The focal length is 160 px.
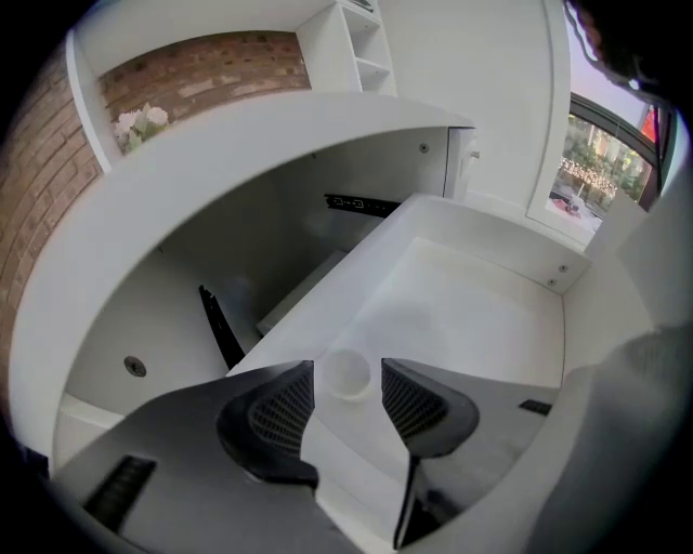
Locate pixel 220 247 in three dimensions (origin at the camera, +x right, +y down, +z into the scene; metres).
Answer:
(-0.280, -0.063, 0.303)

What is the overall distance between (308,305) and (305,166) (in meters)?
0.303

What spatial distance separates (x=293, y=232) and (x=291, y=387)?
1.410ft

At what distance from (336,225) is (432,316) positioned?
0.273 m

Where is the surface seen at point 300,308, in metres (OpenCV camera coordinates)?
(-0.037, 0.026, 0.124)

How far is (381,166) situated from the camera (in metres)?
0.211

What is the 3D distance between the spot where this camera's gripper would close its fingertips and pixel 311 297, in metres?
0.056

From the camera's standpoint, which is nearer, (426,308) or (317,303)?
(317,303)

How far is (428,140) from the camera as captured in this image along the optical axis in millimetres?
153

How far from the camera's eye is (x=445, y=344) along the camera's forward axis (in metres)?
0.137

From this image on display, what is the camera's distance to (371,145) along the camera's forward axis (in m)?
0.196

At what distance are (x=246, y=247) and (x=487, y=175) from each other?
94.6cm

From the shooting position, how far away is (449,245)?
20.5 centimetres

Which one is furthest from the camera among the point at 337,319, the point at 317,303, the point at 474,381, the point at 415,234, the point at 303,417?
the point at 415,234

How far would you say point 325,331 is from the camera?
147 millimetres

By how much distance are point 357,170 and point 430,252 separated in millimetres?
173

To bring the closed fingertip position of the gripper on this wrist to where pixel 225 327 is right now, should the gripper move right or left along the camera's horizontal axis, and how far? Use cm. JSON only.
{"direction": "left", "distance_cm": 17.9}

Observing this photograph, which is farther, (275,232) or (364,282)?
(275,232)

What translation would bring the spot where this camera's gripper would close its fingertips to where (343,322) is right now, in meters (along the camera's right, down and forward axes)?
(-0.013, -0.005, 0.054)

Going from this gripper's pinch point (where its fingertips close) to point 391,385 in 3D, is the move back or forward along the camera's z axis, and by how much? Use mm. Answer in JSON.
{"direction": "back", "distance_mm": 28}

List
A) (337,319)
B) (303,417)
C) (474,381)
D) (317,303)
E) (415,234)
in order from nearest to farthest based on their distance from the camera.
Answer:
(474,381)
(303,417)
(317,303)
(337,319)
(415,234)

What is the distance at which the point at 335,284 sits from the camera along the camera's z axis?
0.448ft

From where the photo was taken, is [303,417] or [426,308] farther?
[426,308]

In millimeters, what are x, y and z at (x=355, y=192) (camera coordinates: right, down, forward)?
(13, -148, 269)

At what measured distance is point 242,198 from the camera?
12.30 inches

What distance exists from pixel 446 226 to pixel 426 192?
5.6cm

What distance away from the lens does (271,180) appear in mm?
345
